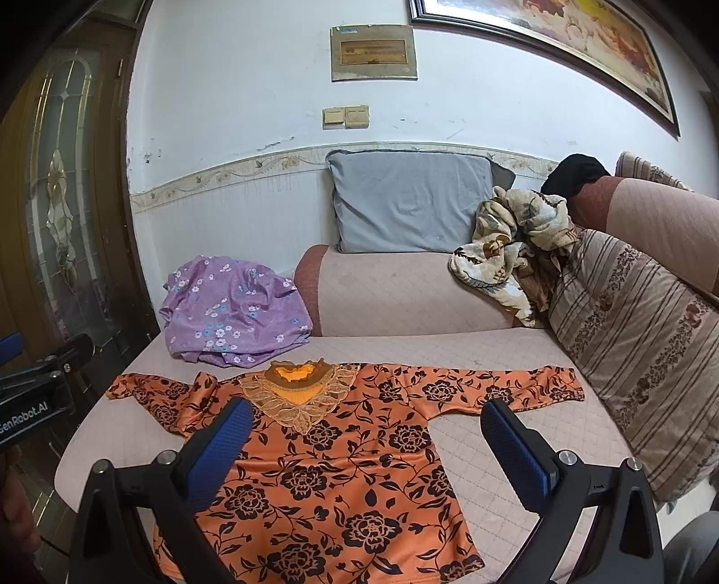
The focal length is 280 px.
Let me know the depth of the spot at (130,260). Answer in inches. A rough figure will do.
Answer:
around 36 inches
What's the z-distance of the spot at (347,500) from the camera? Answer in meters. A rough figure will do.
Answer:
around 0.35 meters
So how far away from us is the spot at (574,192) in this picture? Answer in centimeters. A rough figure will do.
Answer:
around 67 centimeters
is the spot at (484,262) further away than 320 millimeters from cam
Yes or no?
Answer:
yes
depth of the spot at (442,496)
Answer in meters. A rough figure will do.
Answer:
around 0.34 meters
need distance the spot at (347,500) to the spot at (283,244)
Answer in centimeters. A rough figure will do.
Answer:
around 94 centimeters
